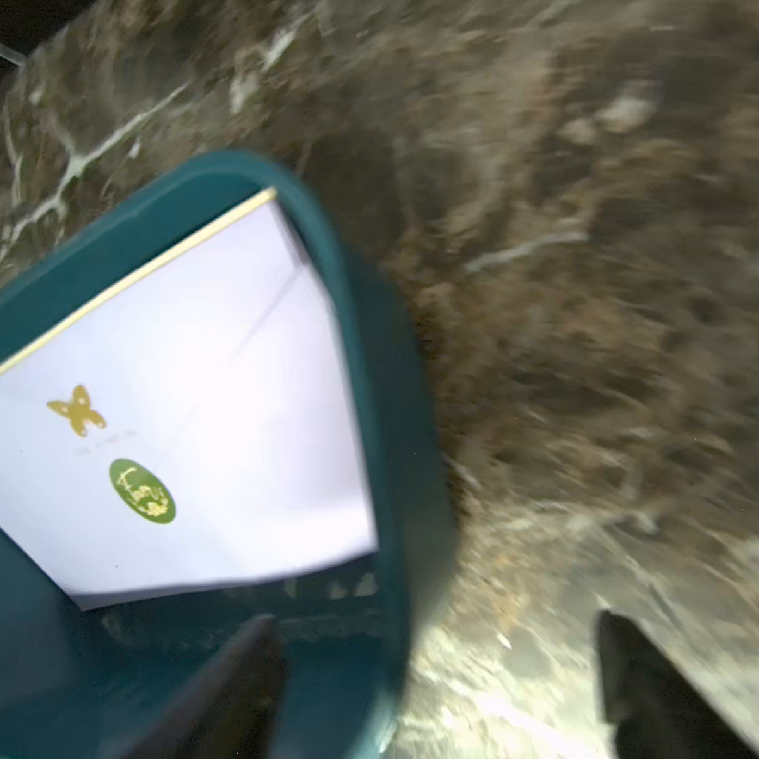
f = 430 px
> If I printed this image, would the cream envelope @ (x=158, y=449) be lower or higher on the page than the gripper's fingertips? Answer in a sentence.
The cream envelope @ (x=158, y=449) is higher in the image.
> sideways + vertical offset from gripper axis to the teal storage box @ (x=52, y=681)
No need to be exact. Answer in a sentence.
The in-plane displacement from the gripper axis to the teal storage box @ (x=52, y=681) amounts to 175 mm to the left and 109 mm down.
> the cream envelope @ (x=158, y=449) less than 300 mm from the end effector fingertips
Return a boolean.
True
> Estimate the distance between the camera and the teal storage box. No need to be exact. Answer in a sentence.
The estimated depth of the teal storage box from the camera is 193 mm.
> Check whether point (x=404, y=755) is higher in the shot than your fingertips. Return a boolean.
False.
